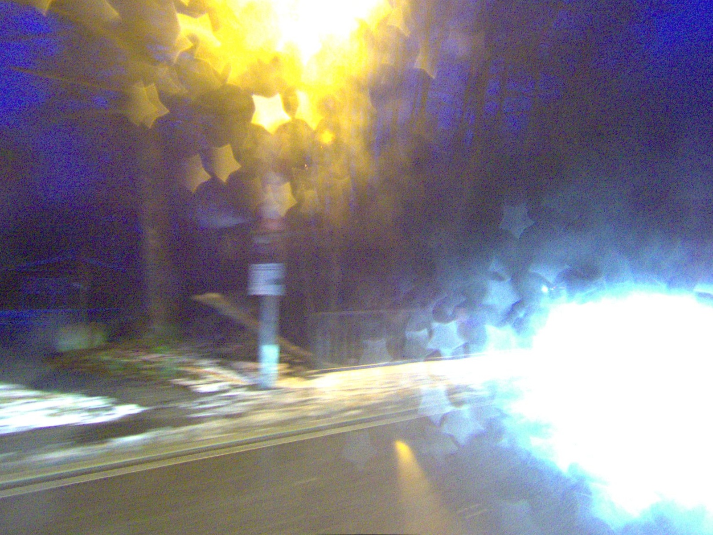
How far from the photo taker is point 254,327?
866 cm

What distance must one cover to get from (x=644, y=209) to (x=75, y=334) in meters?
17.2

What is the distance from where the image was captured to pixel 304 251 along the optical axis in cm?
1494

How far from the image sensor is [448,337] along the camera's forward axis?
8081 millimetres

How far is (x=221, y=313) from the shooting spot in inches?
316

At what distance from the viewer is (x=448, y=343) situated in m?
8.10

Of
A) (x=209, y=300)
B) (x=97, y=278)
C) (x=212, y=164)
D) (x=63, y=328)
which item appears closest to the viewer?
(x=209, y=300)

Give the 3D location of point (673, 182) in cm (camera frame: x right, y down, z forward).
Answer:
(1954, -507, 2652)

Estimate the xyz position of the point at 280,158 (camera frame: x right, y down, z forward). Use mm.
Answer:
(-1003, -1396, 5882)

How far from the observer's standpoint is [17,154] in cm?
1076

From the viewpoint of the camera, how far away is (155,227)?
9132mm

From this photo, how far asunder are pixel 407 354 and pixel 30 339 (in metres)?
14.7

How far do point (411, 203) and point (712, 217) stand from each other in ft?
71.2

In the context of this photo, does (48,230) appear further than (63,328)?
Yes

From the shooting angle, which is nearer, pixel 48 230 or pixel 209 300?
pixel 209 300

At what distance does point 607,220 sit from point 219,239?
18.5m

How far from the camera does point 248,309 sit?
28.3ft

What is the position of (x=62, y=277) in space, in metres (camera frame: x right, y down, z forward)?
(-20.70, 0.69, 31.58)

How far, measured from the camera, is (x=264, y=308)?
608 cm

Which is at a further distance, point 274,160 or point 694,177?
point 694,177

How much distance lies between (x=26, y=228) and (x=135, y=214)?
43.6 metres

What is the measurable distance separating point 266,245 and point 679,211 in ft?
92.8

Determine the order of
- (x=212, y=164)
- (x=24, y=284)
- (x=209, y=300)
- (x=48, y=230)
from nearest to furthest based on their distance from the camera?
(x=209, y=300) → (x=212, y=164) → (x=24, y=284) → (x=48, y=230)
